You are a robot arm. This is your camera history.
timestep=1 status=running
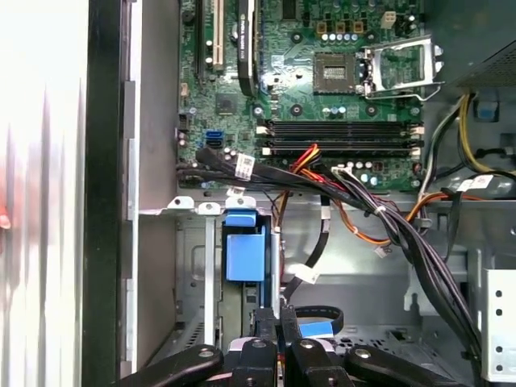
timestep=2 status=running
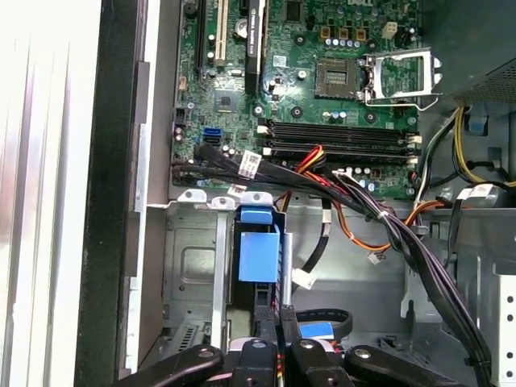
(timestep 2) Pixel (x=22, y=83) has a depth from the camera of 0.322 m.
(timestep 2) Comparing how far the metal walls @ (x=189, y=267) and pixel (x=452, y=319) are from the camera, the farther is the metal walls @ (x=189, y=267).
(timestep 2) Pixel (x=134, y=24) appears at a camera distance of 0.156 m.
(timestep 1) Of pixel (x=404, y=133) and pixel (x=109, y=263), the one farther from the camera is pixel (x=404, y=133).
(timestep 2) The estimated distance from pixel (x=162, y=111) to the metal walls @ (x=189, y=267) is 0.151 m.
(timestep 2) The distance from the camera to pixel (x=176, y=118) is 0.303 m.
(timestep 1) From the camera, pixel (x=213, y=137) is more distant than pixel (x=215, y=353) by 0.212 m.
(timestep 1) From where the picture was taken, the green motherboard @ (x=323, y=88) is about 0.318 m away.
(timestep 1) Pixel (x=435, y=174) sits 0.323 m from the camera.
